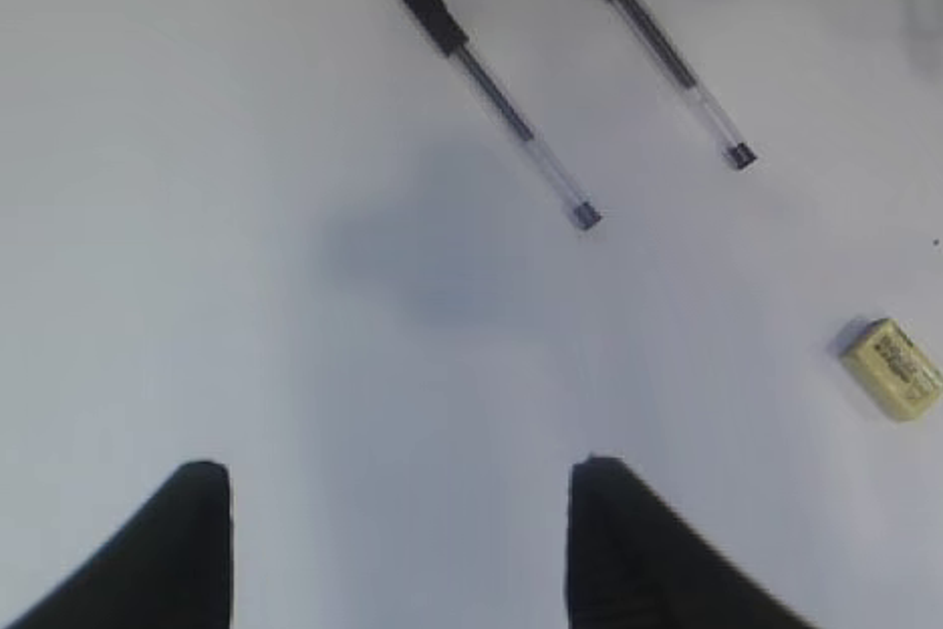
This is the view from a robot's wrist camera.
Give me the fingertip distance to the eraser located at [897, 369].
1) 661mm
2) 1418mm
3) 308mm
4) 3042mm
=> 3) 308mm
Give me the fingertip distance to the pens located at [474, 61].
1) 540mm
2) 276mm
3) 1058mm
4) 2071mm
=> 2) 276mm
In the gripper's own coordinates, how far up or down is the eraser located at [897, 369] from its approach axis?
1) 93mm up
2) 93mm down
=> 2) 93mm down
